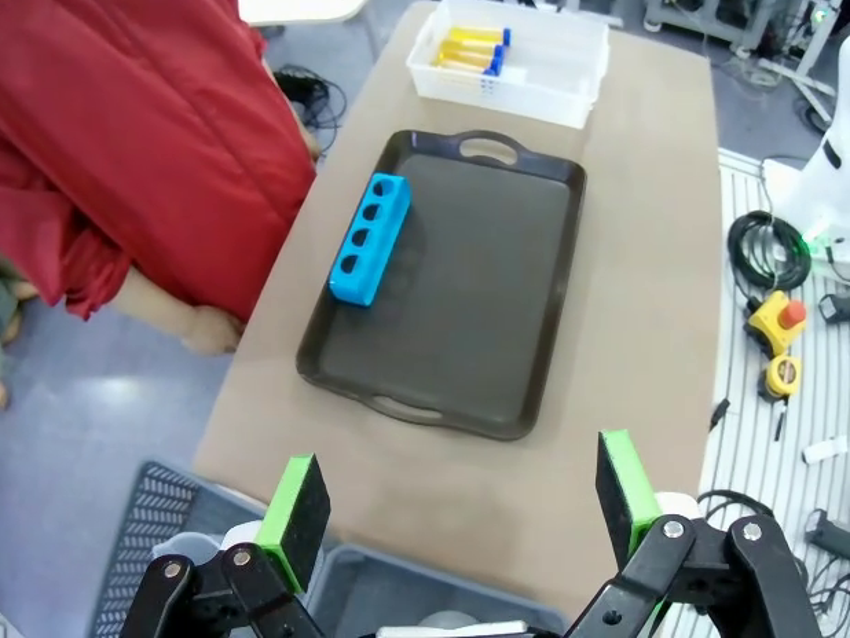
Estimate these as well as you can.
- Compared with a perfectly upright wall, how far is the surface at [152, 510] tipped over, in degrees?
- Around 2 degrees
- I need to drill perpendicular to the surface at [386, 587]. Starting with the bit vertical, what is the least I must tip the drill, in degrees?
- Around 1 degree
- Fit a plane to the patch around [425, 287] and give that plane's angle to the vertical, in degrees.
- Around 90 degrees
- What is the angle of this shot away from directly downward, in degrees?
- Around 22 degrees
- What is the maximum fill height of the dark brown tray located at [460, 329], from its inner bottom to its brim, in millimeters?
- Around 24 millimeters
